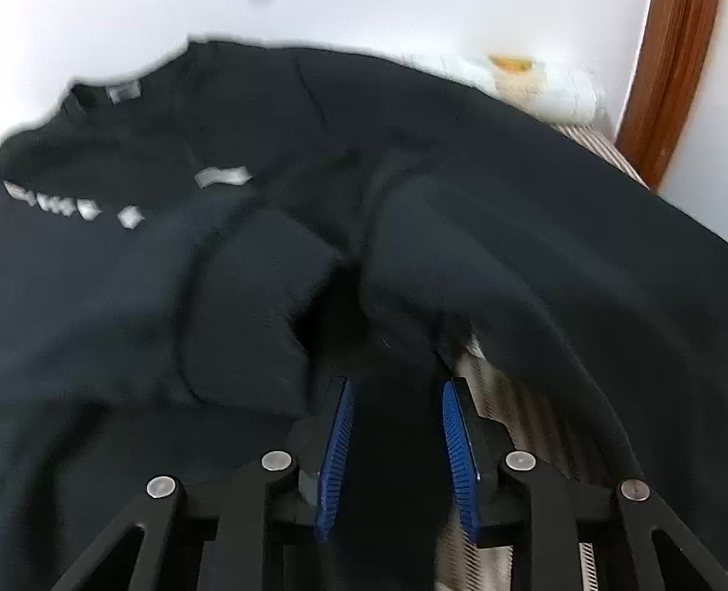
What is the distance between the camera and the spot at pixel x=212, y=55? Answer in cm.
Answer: 28.0
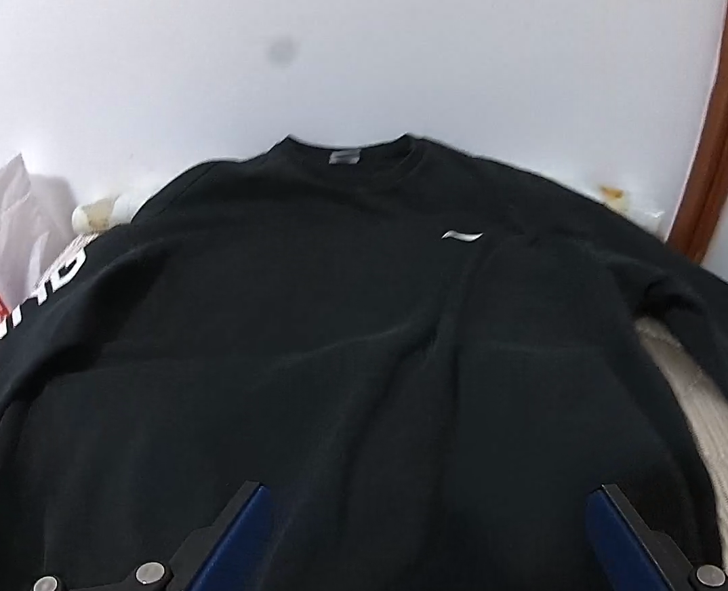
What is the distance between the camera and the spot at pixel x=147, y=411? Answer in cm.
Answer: 25.9
